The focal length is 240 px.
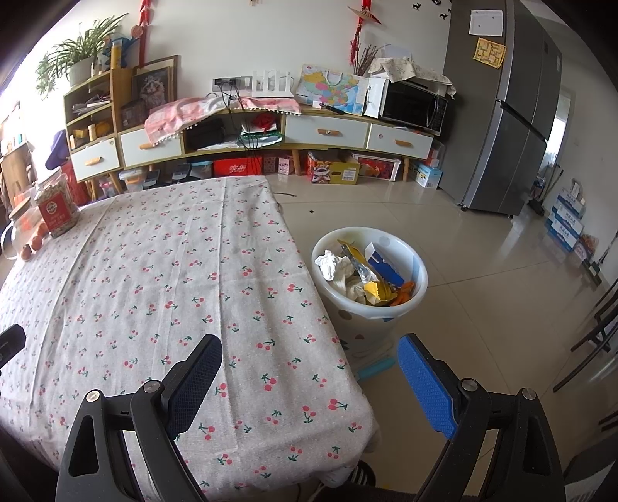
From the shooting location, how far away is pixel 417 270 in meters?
0.370

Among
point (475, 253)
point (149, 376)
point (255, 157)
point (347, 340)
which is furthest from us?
point (255, 157)

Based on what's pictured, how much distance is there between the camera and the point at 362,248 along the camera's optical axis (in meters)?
0.440

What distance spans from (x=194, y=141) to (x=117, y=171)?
20.22 inches

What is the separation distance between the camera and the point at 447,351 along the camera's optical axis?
597 millimetres

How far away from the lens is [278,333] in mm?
249

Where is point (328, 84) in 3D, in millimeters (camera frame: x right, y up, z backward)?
(110, 1128, -1103)

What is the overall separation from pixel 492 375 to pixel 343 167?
1216mm

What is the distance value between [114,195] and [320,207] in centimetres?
129.1

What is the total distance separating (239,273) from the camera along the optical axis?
11.80 inches

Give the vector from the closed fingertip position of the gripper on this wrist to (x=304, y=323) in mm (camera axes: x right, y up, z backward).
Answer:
(-8, -21, -133)

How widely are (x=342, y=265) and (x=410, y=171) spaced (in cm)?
155.0

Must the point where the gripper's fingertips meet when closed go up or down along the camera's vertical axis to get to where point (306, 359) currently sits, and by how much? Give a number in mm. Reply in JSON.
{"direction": "down", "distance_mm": 53}

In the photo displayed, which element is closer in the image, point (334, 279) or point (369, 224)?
point (334, 279)

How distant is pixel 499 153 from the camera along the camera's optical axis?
39.06 inches

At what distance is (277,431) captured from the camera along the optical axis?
169 millimetres

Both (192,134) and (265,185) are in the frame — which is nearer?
(265,185)

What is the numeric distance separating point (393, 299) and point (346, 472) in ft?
0.810

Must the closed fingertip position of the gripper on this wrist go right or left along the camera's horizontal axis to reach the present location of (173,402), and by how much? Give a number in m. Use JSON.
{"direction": "left", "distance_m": 0.046}

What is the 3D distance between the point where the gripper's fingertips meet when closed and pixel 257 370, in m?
0.113

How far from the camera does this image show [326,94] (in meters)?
1.137

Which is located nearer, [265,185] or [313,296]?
[313,296]

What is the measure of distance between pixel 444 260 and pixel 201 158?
4.383 ft

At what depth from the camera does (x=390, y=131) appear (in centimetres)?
117.5

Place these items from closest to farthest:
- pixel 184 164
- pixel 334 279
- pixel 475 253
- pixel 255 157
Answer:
pixel 334 279 → pixel 475 253 → pixel 184 164 → pixel 255 157

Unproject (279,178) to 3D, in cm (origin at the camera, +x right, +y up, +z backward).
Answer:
(-17.6, 53.1, -128.0)

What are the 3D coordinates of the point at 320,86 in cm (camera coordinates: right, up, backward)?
(6.1, 111.0, -111.0)
